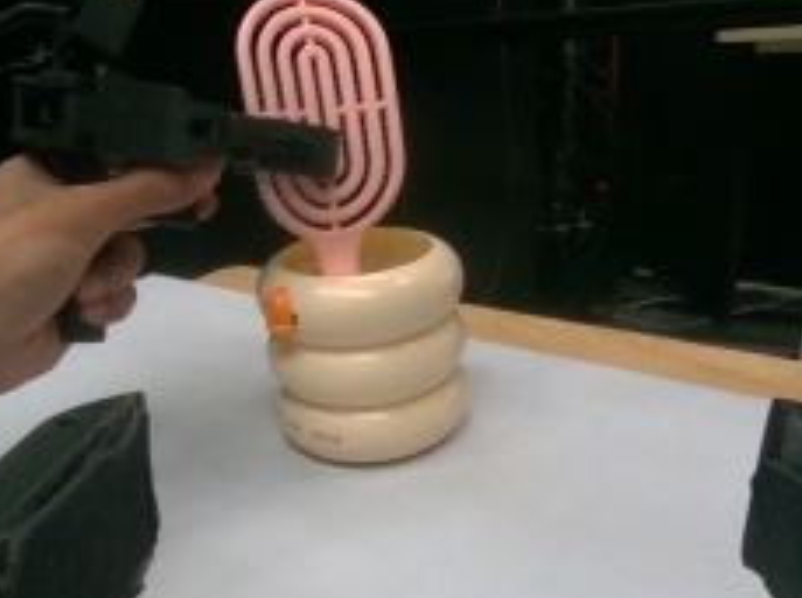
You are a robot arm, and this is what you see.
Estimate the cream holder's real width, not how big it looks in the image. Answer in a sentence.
For the cream holder, the width is 9.5 cm.
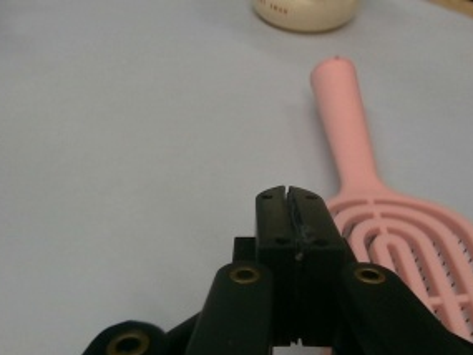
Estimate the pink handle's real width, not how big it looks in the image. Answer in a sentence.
For the pink handle, the width is 2.2 cm.
